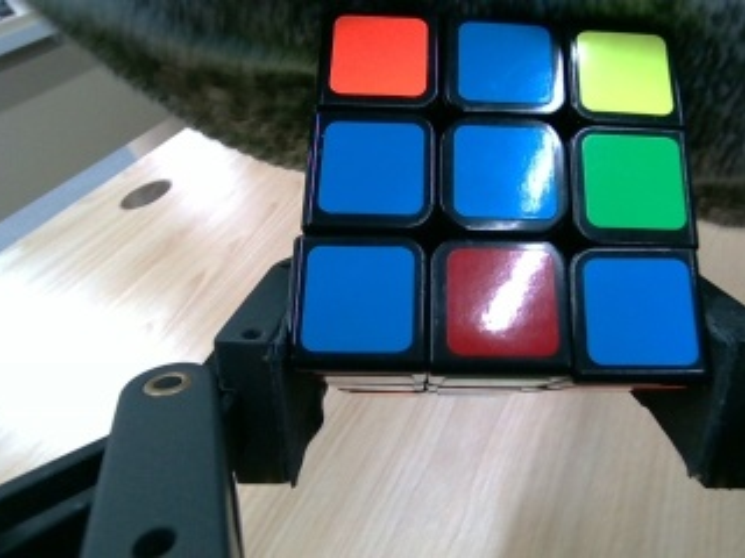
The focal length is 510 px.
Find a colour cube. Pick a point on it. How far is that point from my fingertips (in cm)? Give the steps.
Where the fingertips would meet: at (469, 307), depth ≈ 11.2 cm
Colour cube: at (497, 261), depth ≈ 7.8 cm
Forward = object depth − fingertip depth = 7.8 − 11.2 = -3.4 cm
Right of the fingertips ≈ 0.1 cm
Down from the fingertips ≈ -0.9 cm
Straight-line distance = √(forward² + right² + down²) = √((-3.4)² + 0.1² + (-0.9)²) = 3.5 cm
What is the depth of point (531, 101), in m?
0.083
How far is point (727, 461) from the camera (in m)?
0.077
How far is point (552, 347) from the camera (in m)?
0.075
